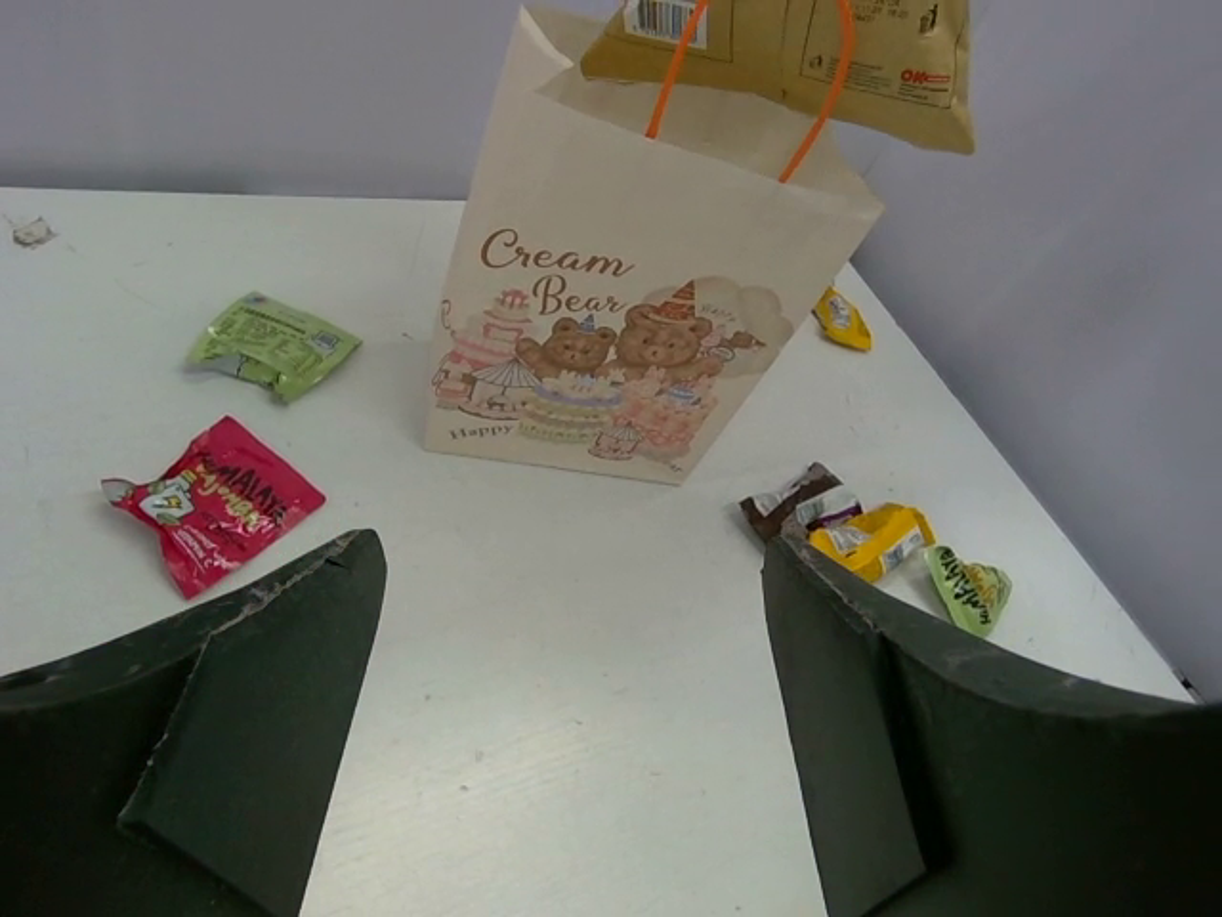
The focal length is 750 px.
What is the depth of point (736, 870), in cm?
44.8
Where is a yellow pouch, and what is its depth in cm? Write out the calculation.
Pixel: (871, 543)
Endpoints: (863, 516), (885, 573)
Size in the image = √((885 − 863)² + (573 − 516)²) = 61 px
Real size ≈ 5.3 cm
Distance = focal length × real size / size in the image = 750 × 5.3 / 61 = 65.2 cm
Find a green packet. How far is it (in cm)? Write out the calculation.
Pixel: (264, 342)
Endpoints: (210, 323), (329, 372)
Size in the image = √((329 − 210)² + (372 − 323)²) = 129 px
Real size ≈ 8.9 cm
Distance = focal length × real size / size in the image = 750 × 8.9 / 129 = 51.7 cm
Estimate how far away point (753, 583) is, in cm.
57.9
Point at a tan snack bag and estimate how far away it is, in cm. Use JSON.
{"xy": [774, 48], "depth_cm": 34.7}
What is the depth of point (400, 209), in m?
0.685
